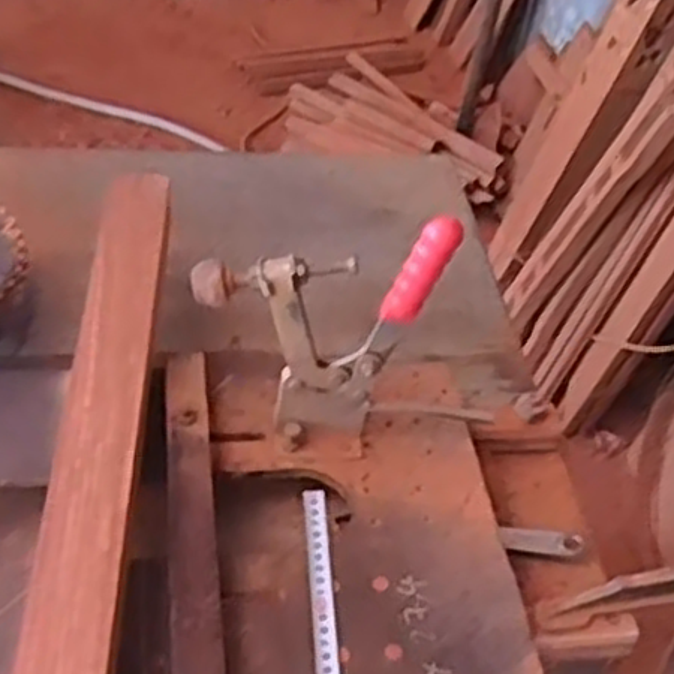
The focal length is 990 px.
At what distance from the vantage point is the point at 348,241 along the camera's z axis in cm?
103.8

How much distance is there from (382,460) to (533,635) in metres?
0.18

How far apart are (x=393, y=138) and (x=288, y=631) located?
6.036ft

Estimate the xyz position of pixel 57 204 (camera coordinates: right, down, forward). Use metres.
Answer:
(-0.290, -0.137, 1.033)

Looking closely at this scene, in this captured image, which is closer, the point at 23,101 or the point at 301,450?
the point at 301,450

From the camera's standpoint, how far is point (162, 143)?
255.5 centimetres

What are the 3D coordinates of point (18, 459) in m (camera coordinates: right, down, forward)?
(-0.247, 0.095, 0.763)

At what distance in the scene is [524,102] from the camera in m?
2.76

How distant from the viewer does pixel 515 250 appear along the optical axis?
6.877 feet

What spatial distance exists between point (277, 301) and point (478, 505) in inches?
9.49

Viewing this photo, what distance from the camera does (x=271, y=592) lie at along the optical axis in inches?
27.08

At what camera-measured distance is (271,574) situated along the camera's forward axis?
0.70 m

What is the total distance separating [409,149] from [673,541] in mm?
1097

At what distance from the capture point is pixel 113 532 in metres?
0.65

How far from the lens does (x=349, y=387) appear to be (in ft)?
2.45

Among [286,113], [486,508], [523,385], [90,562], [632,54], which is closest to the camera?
[90,562]

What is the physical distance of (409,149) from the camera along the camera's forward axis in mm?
2370

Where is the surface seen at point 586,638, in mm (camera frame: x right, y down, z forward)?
(183, 222, 720)

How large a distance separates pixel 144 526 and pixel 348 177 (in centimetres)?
57.1

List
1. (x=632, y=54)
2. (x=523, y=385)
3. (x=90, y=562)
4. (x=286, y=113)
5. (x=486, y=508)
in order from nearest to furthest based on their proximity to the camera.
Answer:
(x=90, y=562) < (x=486, y=508) < (x=523, y=385) < (x=632, y=54) < (x=286, y=113)

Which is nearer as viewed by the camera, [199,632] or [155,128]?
[199,632]

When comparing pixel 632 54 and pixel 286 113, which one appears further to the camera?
pixel 286 113

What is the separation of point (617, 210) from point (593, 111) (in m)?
0.24
